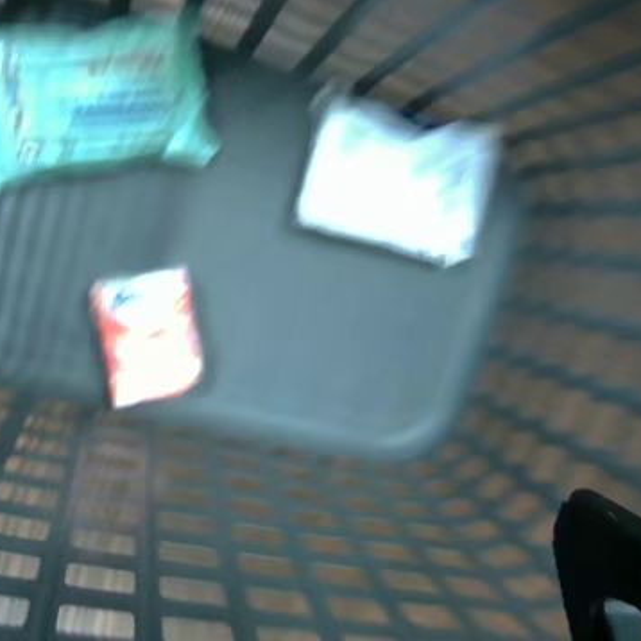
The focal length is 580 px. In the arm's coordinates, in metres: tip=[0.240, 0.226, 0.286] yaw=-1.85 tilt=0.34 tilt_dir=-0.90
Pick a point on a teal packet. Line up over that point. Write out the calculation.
Teal packet: at (86, 95)
Where the gripper would land: (173, 298)
Offset right in the picture ≈ -0.044 m
Offset up in the picture ≈ 0.110 m
Picture right, in the arm's axes = (cos(yaw), sin(yaw)) = (cos(-1.85), sin(-1.85)) = (-0.276, -0.961)
Picture up, in the arm's axes = (-sin(yaw), cos(yaw)) = (0.961, -0.276)
Move = offset right * picture right + offset up * picture up = -0.044 * (-0.276, -0.961) + 0.110 * (0.961, -0.276) = (0.118, 0.012) m
Goal = tip + move = (0.240, 0.226) + (0.118, 0.012) = (0.358, 0.238) m
Distance to move = sqrt(0.118^2 + 0.012^2) = 0.119 m
Lined up before the move (within 0.02 m)? 0.119 >= 0.02, so no
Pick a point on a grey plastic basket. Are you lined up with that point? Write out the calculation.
Grey plastic basket: at (317, 504)
Where the gripper would land: (173, 298)
Offset right in the picture ≈ 0.072 m
Offset up in the picture ≈ -0.104 m
Picture right, in the arm's axes = (cos(yaw), sin(yaw)) = (cos(-1.85), sin(-1.85)) = (-0.276, -0.961)
Picture up, in the arm's axes = (-sin(yaw), cos(yaw)) = (0.961, -0.276)
Move = offset right * picture right + offset up * picture up = 0.072 * (-0.276, -0.961) + (-0.104) * (0.961, -0.276) = (-0.120, -0.040) m
Goal = tip + move = (0.240, 0.226) + (-0.120, -0.040) = (0.120, 0.186) m
Distance to move = sqrt((-0.120)^2 + (-0.040)^2) = 0.126 m
Lined up (within 0.02 m)? 0.126 >= 0.02, so no
